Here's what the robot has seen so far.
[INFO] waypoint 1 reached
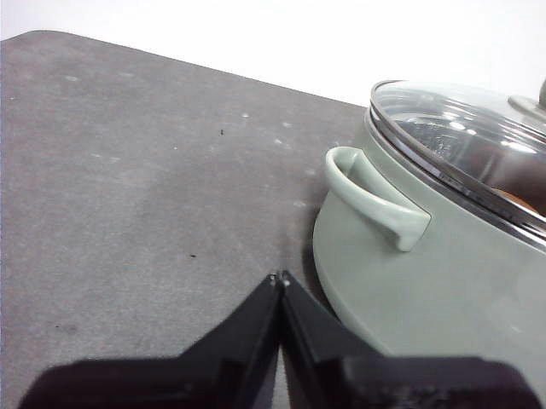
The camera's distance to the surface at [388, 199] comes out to 8.3 inches.
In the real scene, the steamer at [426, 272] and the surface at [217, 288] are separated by 5.9 inches, point to point.
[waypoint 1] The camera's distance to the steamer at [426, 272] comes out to 7.9 inches.
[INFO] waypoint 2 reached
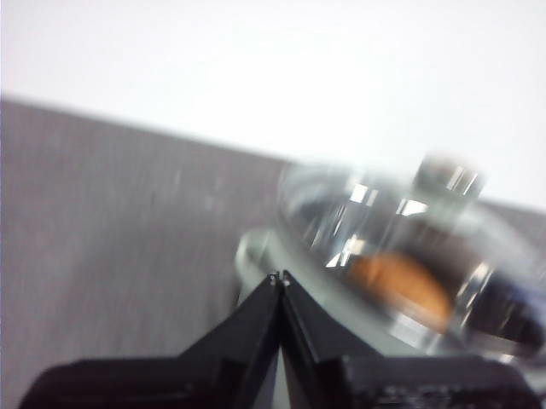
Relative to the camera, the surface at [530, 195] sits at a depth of 37.8 inches.
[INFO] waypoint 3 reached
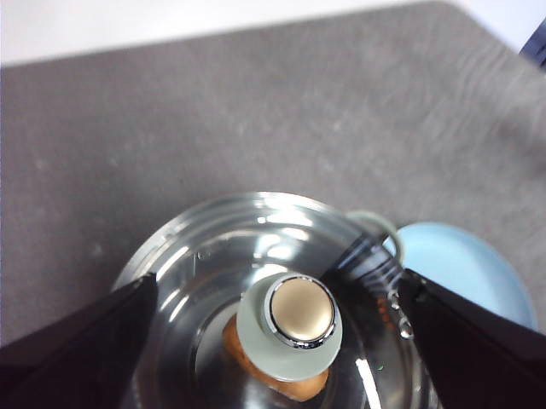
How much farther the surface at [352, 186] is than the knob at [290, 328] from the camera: 12.8 inches.
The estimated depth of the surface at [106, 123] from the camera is 21.1 inches.
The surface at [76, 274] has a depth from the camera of 16.4 inches.
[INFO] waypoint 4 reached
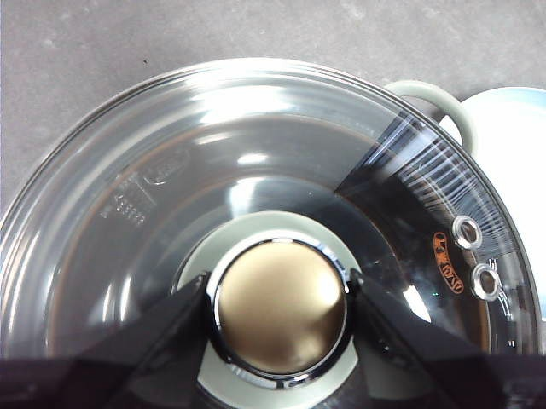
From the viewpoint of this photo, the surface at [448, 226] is 7.2 inches away.
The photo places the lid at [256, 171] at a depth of 7.3 inches.
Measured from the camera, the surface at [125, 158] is 6.5 inches away.
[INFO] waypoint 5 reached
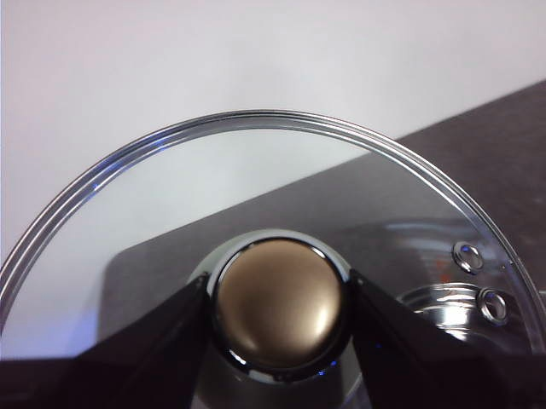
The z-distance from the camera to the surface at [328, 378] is 4.8 inches.
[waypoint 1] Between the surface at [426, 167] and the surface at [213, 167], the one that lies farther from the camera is the surface at [213, 167].
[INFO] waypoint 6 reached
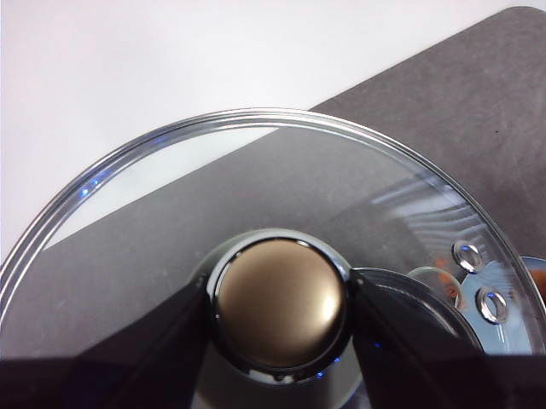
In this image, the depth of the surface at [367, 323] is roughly 4.1 inches.
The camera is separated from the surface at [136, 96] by 26.2 inches.
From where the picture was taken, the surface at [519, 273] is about 6.8 inches away.
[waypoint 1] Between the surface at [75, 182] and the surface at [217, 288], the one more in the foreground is the surface at [217, 288].
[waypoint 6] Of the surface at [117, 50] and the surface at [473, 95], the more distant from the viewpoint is the surface at [473, 95].
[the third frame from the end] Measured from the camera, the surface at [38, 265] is 5.9 inches away.
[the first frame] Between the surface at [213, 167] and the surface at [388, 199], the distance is 10.1 inches.
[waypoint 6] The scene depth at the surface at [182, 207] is 26.5 inches.
